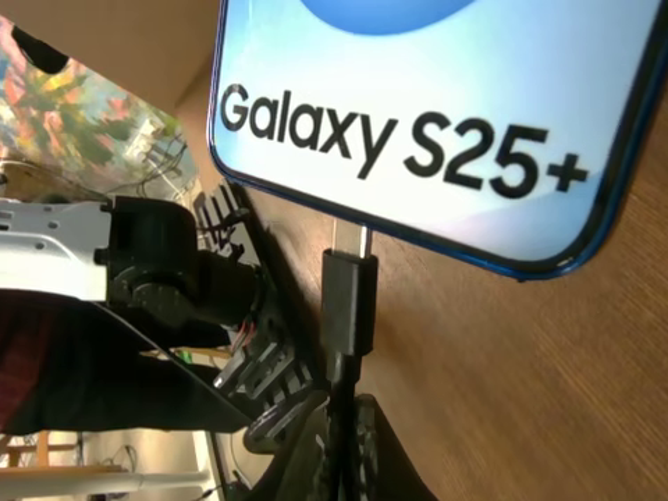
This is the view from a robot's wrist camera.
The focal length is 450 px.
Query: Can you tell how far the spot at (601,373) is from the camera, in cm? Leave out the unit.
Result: 24.9
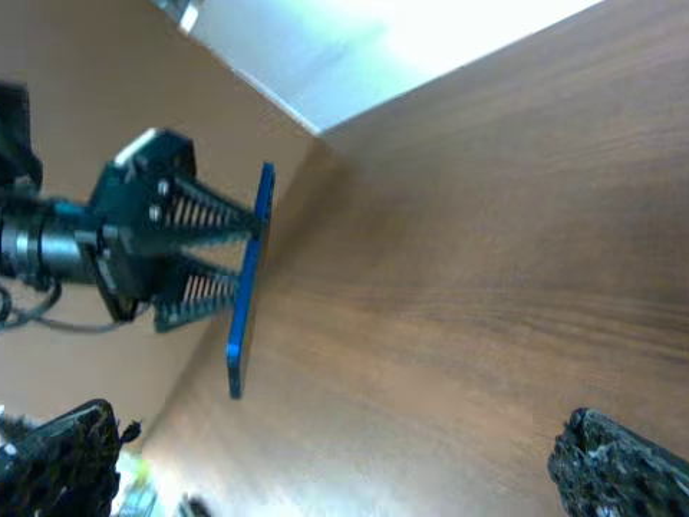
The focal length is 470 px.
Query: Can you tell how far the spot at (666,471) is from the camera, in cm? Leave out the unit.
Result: 6.7
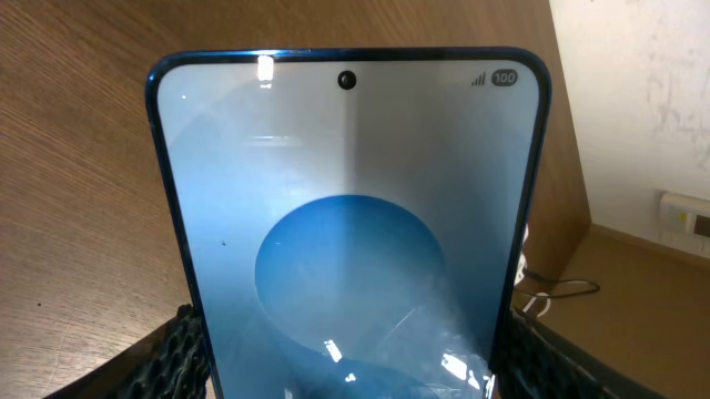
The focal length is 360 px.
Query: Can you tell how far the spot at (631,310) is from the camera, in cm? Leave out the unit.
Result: 78.7
